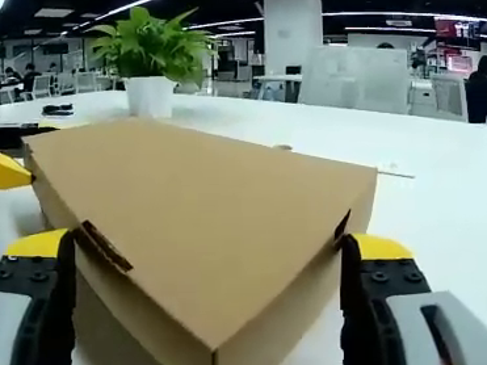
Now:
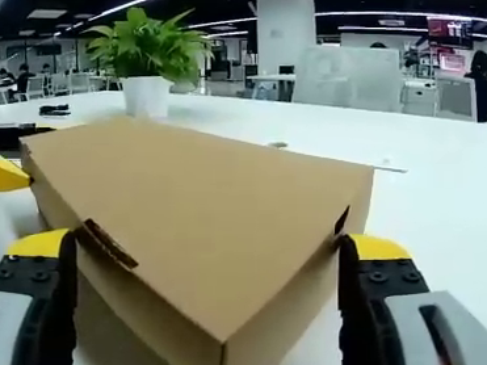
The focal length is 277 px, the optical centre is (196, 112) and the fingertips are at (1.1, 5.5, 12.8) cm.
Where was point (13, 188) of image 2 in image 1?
[15, 186]
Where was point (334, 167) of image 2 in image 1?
[337, 169]
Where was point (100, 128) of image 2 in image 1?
[103, 127]
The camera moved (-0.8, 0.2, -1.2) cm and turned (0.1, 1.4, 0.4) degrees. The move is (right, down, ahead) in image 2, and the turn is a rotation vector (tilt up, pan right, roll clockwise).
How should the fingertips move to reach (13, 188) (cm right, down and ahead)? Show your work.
In image 1: (15, 186)
Lens distortion: too large to triangulate
Estimated depth ≈ 19.6 cm
Right of the camera ≈ -16.0 cm
Down from the camera ≈ 6.7 cm
From the fingertips = (right, down, depth) − fingertips = (-16.0, 6.7, 19.6) − (1.1, 5.5, 12.8) = (-17.1, 1.2, 6.8) cm
Is that point where the fingertips would close? no
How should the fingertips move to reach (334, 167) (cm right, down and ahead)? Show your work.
In image 1: (337, 169)
Lens distortion: too large to triangulate
Estimated depth ≈ 15.8 cm
Right of the camera ≈ 8.7 cm
Down from the camera ≈ 3.5 cm
From the fingertips = (right, down, depth) − fingertips = (8.7, 3.5, 15.8) − (1.1, 5.5, 12.8) = (7.6, -2.0, 3.0) cm
Is that point where the fingertips would close? no
